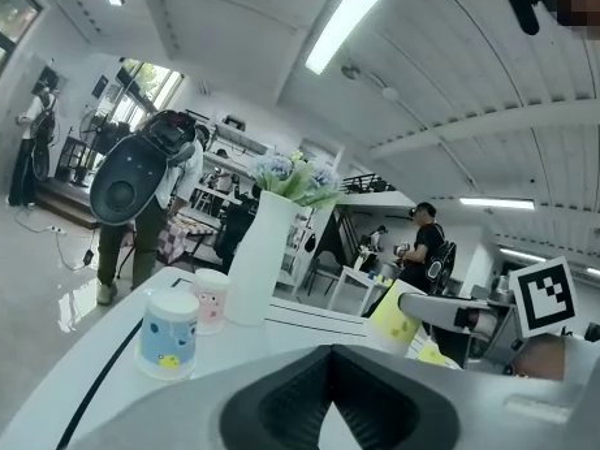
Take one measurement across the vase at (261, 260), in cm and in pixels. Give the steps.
Physical size ≈ 8.3 cm
Edge pixels: (236, 252), (280, 266)
Size in the image = √((280 - 236)² + (266 - 252)²) = 46 px
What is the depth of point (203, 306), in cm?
25.1
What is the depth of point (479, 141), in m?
1.986
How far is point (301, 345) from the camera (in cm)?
34.7
